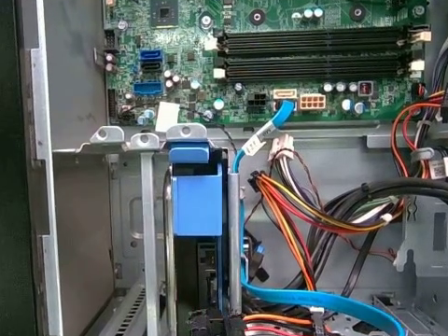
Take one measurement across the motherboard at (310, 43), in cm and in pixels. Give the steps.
Physical size: about 23.8 cm
Edges: (105, 43), (423, 43)
Apparent size = 423 - 105 = 318 px
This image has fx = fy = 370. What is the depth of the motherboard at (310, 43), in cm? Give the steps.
Distance from the camera = focal length * physical size / apparent size = 370 * 23.8 / 318 = 27.7 cm
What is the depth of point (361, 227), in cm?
23.8
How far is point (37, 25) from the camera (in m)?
0.149
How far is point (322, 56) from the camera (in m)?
0.282
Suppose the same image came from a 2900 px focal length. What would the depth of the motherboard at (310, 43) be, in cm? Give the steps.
Distance from the camera = focal length * physical size / apparent size = 2900 * 23.8 / 318 = 217.0 cm
